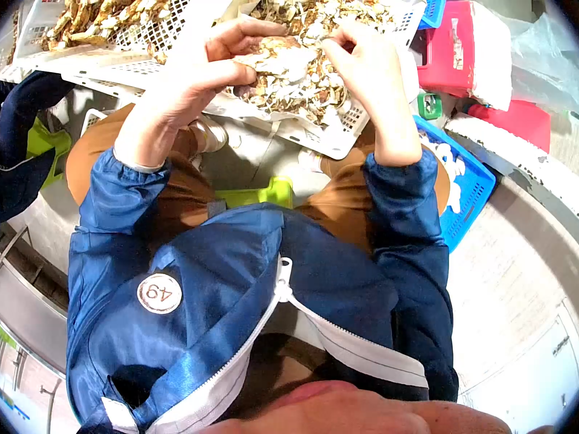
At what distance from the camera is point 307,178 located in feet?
2.71

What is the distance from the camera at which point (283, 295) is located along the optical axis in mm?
125

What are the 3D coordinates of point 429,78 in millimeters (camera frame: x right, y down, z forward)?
(514, -508, 575)

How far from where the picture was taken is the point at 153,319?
0.11 metres

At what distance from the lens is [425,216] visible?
244 millimetres

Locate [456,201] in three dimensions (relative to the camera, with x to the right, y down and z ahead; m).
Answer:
(0.667, -0.061, 0.704)

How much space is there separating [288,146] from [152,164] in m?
0.60

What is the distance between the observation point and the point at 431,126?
0.48 metres

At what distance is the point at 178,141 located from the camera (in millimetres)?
423

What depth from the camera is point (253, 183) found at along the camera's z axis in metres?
0.82

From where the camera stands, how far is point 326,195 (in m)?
0.44

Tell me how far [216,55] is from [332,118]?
0.36 metres

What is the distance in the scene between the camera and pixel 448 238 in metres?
0.82

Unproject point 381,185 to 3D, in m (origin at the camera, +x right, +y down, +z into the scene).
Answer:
(0.110, -0.038, 0.248)

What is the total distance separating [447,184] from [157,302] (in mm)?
441
